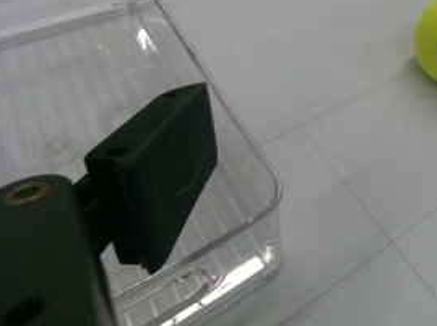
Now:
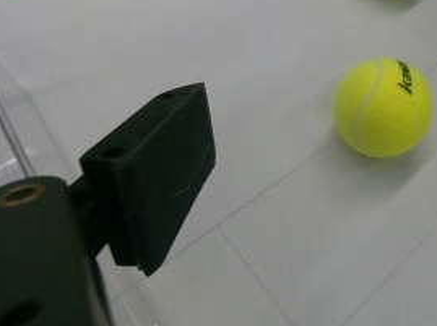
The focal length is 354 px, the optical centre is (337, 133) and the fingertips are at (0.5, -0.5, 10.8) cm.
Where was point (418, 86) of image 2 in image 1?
out of view
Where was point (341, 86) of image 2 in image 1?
[426, 10]
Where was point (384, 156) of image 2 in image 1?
out of view
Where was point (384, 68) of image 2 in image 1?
out of view
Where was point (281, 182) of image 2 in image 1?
[360, 99]
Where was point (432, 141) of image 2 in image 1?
out of view
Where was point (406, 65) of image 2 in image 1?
out of view
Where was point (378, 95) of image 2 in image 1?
out of view
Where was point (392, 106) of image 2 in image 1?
out of view
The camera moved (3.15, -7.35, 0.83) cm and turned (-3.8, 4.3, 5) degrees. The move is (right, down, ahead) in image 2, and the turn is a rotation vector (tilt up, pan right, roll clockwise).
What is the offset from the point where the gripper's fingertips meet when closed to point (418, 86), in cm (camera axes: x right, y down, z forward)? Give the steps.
In image 1: out of view, so can't triangulate
Depth ≈ 21.7 cm
Right of the camera = (x - centre x) × depth / focal length = (418 - 337) × 21.7 / 354 = 5.0 cm
Down from the camera = (y - centre y) × depth / focal length = (86 - 133) × 21.7 / 354 = -2.9 cm
Offset = (right, down, depth) - fingertips = (5.0, -2.9, 21.7) - (0.5, -0.5, 10.8) = (4.5, -2.4, 10.9) cm
Would closing now pinch that exact spot? no
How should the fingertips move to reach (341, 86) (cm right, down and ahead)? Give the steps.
In image 1: (426, 10)
Lens distortion: small
Without the rotation = (426, 10) rotated by (3.8, -4.3, -5) degrees = (388, -21)
Parallax in y = -21 - 86 = -107 px
Pixels from centre = -21 - 133 = -154 px
Depth = (focal length × move down - pixels from centre × move ahead) / parallax = (354 × (-7.35) - (-154) × 0.83) / (-107) = (-2601.9 - (-127.82)) / (-107) = -2474.08 / (-107) = 23.1 cm
Right of the camera = (x - centre x) × depth / focal length = (341 - 337) × 23.1 / 354 = 0.3 cm
Down from the camera = (y - centre y) × depth / focal length = (86 - 133) × 23.1 / 354 = -3.1 cm
Offset = (right, down, depth) - fingertips = (0.3, -3.1, 23.1) - (0.5, -0.5, 10.8) = (-0.2, -2.6, 12.3) cm
Would closing now pinch that exact spot? no
